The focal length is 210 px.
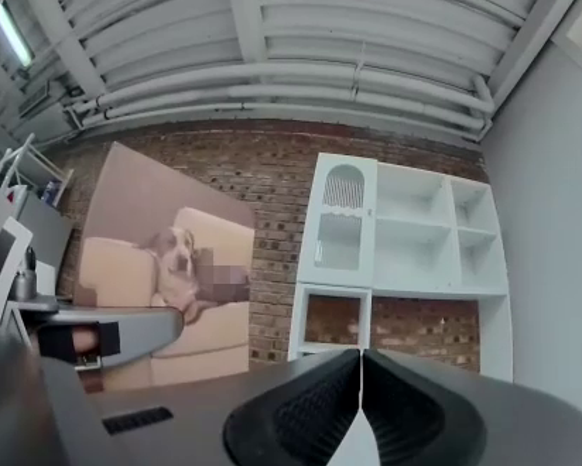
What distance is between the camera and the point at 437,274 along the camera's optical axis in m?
0.895

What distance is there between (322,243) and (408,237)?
500mm

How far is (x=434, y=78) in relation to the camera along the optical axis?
1262mm

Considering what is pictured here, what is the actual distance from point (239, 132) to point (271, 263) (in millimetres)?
1165

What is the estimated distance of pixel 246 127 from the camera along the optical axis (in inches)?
68.79

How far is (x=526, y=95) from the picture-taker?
2.402 feet

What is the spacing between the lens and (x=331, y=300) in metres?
1.077

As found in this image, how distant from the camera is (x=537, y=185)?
2.286 ft

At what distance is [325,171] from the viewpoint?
101.7 cm

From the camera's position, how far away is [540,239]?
0.656 metres

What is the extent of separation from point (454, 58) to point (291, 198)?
163.4cm

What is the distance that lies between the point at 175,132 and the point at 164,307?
2.238 metres

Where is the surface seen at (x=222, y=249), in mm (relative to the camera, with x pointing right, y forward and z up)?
(-68, 218, -16)

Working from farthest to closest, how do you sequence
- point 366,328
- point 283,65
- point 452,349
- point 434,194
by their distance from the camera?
point 283,65 → point 434,194 → point 452,349 → point 366,328

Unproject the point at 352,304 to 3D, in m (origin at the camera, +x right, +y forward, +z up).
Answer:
(0.309, 1.044, -0.377)

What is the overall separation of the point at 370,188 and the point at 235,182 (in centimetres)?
95.4

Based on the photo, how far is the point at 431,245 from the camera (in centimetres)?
100.1

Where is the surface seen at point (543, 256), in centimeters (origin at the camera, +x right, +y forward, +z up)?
(132.9, 62.2, -10.8)

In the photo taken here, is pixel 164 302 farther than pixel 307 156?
No

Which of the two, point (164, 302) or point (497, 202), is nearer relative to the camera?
point (164, 302)

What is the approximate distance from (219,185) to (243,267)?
141.3 cm

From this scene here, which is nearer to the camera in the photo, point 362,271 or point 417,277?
point 362,271

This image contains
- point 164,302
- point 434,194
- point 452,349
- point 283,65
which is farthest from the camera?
point 283,65
